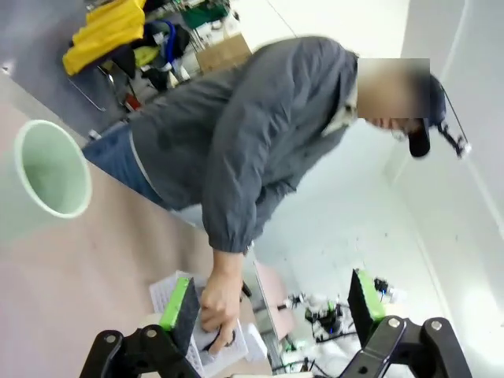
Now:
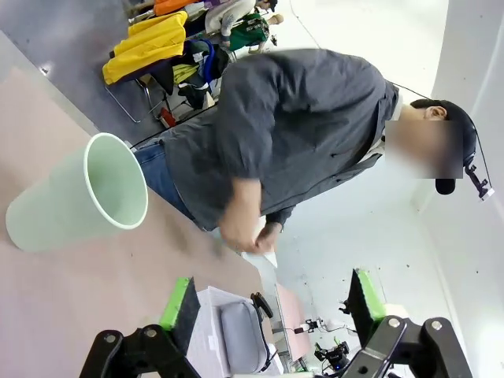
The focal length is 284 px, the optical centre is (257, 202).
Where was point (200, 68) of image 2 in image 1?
[162, 50]
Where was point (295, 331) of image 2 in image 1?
[279, 308]
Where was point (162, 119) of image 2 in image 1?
[127, 104]
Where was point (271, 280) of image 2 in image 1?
[249, 259]
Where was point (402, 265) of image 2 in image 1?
[379, 235]
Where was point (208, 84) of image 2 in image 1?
[170, 64]
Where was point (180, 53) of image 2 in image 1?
[140, 35]
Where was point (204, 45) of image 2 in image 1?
[164, 25]
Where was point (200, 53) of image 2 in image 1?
[160, 34]
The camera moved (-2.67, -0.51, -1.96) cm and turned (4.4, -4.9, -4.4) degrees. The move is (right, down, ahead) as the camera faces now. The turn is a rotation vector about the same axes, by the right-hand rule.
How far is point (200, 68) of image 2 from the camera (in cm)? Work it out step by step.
Same point in image 1: (162, 50)
Lens distortion: too large to triangulate
Estimated depth ≈ 226.2 cm
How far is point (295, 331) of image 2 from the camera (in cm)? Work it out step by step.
Same point in image 1: (279, 308)
Lens distortion: too large to triangulate
Estimated depth ≈ 216.9 cm
